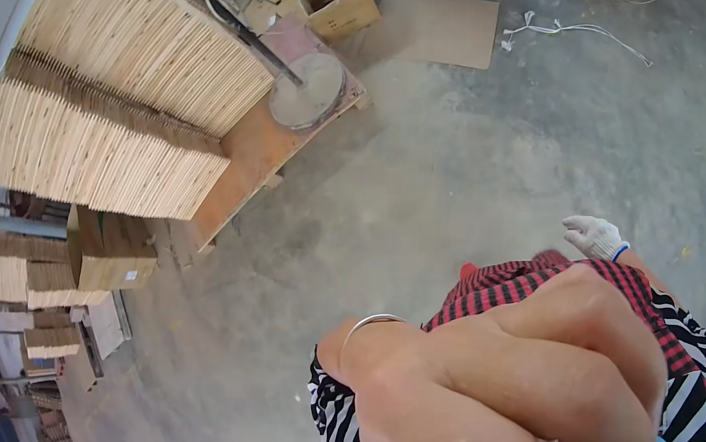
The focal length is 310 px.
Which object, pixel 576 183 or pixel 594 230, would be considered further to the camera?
pixel 576 183

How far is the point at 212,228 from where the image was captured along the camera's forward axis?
66.00 inches

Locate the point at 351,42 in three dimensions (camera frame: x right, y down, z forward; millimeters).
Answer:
(-37, -1043, 1603)

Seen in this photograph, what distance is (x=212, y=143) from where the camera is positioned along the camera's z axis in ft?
5.221

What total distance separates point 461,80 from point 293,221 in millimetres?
1092

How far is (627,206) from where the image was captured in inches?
38.67

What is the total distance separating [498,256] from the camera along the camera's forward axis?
1.233m

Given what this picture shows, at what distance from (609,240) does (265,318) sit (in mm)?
1539

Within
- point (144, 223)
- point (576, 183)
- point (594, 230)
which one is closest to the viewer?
point (594, 230)

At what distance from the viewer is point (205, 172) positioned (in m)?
1.530

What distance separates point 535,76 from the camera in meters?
1.169

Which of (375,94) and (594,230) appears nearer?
(594,230)

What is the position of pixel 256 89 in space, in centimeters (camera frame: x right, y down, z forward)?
(-54.8, -71.3, 153.3)

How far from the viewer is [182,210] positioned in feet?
5.369

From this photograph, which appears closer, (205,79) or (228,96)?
(205,79)

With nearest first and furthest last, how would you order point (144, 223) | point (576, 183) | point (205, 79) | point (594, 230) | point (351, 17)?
point (594, 230), point (576, 183), point (205, 79), point (351, 17), point (144, 223)

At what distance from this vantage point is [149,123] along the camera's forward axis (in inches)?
46.12

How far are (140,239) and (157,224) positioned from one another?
13.72 inches

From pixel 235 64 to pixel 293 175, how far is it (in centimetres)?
67.0

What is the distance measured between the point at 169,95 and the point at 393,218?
1.237 meters

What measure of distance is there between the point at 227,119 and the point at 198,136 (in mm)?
190

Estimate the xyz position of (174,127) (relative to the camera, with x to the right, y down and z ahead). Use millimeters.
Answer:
(-938, -469, 1357)

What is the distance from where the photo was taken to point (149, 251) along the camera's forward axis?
2.077m
